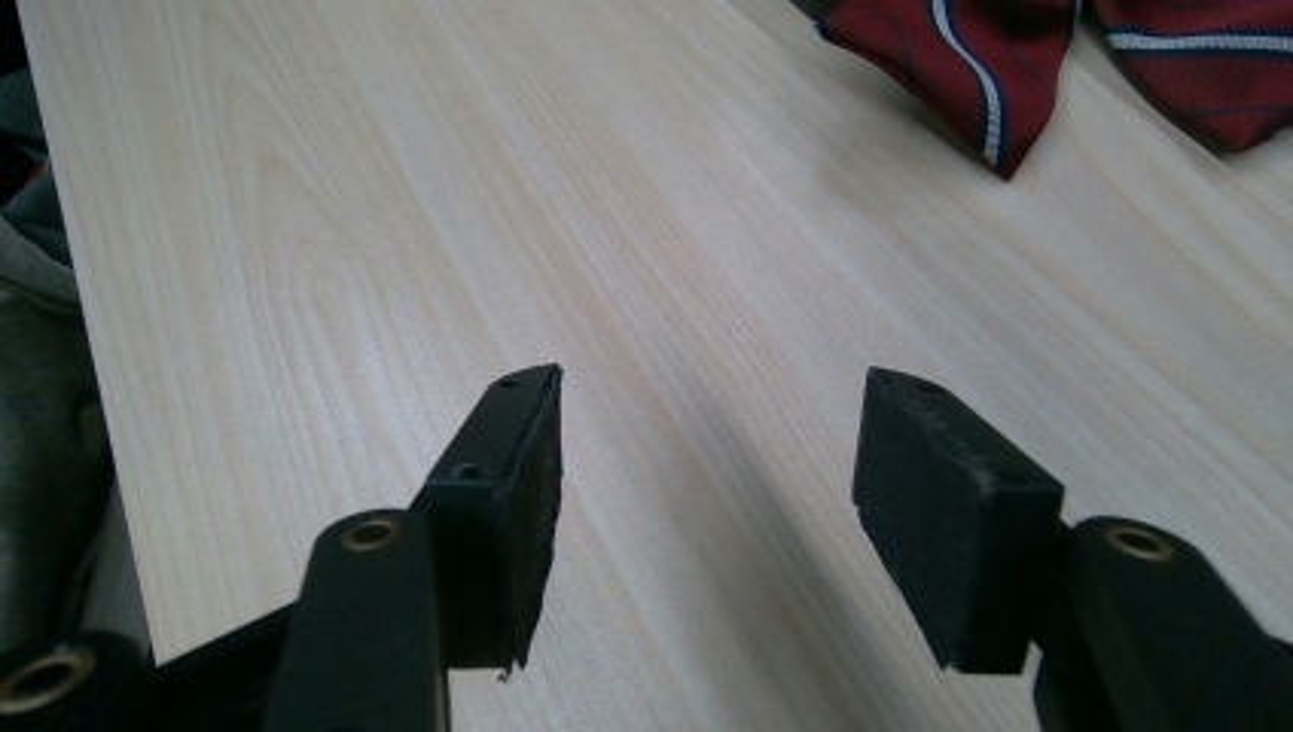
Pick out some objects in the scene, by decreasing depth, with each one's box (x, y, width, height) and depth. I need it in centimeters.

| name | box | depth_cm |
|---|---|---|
| dark gray cloth | [0, 177, 110, 473] | 24.4 |
| red striped necktie | [820, 0, 473, 180] | 15.4 |

